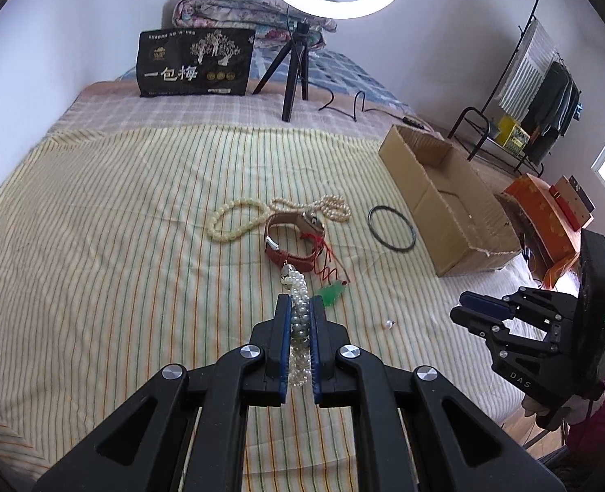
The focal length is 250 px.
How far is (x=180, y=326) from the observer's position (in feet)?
0.575

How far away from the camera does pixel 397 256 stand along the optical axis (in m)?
0.277

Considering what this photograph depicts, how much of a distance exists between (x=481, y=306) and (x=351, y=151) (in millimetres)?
305

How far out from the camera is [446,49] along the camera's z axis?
4.029 feet

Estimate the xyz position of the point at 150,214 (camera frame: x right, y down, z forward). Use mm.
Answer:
(-155, -32, 222)

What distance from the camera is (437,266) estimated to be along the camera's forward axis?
0.910 feet

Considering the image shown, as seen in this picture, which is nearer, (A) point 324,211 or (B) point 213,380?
(B) point 213,380

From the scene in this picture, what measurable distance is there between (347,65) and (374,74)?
0.606 meters

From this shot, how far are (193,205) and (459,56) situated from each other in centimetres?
223.3

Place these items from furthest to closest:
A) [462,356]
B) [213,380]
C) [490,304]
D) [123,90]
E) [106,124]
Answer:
[123,90], [106,124], [462,356], [490,304], [213,380]

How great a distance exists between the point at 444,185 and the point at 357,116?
251 millimetres

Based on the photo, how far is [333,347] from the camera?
0.283ft

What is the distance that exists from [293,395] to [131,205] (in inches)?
9.50

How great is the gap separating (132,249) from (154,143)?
176 millimetres

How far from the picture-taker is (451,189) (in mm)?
405

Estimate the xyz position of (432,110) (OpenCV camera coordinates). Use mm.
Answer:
(1132, -1154, 1720)

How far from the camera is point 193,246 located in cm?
21.7

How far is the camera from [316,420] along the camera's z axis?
15.9 cm

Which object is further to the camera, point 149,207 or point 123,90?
point 123,90

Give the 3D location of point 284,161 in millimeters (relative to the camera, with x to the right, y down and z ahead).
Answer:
(-24, -113, 324)

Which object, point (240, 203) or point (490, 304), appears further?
point (240, 203)

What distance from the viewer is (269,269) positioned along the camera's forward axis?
227 millimetres

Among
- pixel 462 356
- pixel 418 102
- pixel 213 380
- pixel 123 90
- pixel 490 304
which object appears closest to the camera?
pixel 213 380
